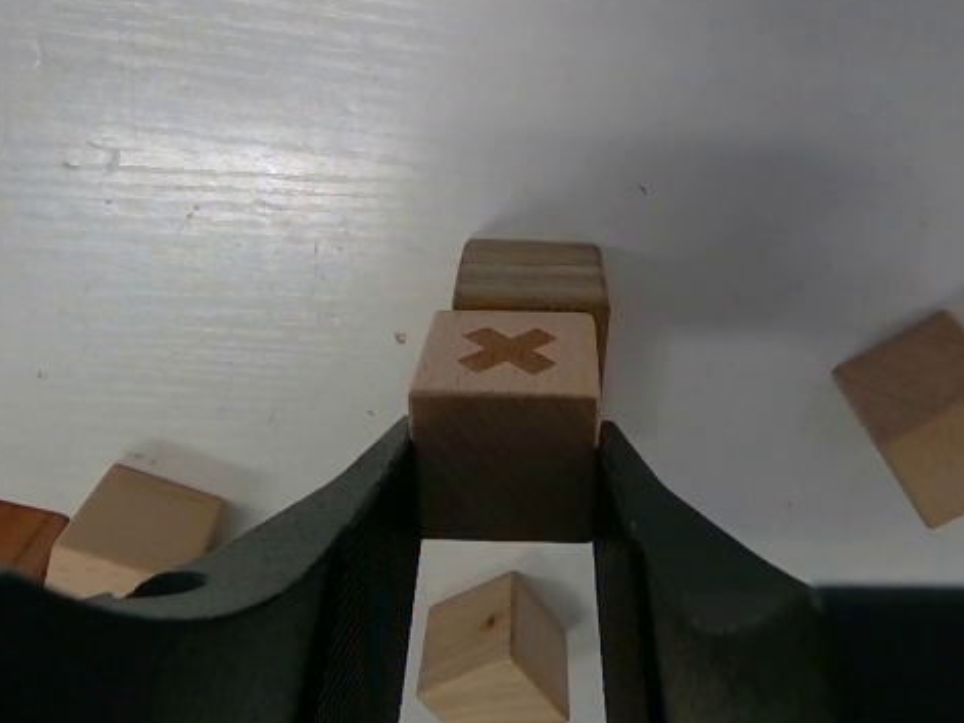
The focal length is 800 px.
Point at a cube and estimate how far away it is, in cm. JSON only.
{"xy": [495, 681], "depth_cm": 20.0}
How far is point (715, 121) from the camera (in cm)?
16.2
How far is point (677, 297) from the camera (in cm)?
18.1
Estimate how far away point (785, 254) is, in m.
0.176
